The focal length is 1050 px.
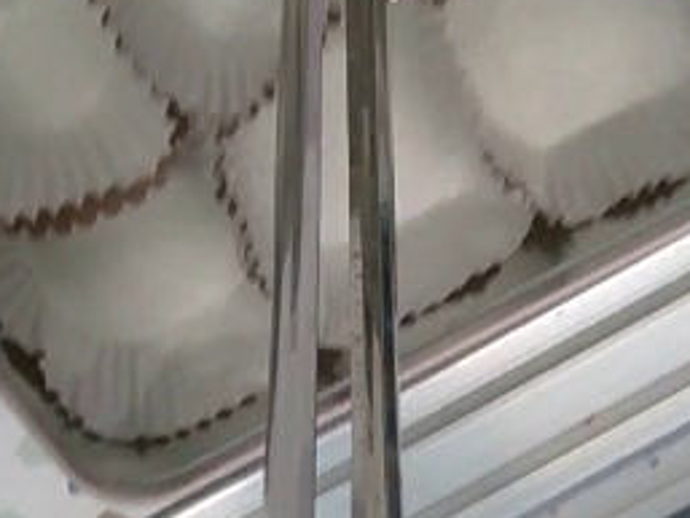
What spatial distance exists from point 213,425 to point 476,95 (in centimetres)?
10.3

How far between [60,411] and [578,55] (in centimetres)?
15.2

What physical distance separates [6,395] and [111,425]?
35mm

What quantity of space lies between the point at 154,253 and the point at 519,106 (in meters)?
0.10

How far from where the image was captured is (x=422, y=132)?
0.24 m

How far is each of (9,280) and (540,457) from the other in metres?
0.17

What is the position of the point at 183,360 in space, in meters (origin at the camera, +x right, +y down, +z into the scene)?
(-0.040, 0.026, 0.263)

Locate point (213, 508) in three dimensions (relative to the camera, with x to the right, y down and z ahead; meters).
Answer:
(-0.038, 0.072, 0.299)

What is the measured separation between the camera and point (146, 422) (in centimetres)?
26.0

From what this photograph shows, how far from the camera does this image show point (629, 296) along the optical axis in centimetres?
30.0

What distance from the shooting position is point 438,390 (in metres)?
0.30

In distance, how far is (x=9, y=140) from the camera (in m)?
0.22

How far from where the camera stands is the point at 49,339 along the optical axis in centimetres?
24.2

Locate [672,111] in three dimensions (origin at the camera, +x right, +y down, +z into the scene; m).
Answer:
(0.081, -0.036, 0.261)

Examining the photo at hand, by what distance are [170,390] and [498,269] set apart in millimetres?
87

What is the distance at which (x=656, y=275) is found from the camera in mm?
299

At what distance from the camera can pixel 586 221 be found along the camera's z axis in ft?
0.84

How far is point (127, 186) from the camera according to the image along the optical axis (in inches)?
9.11
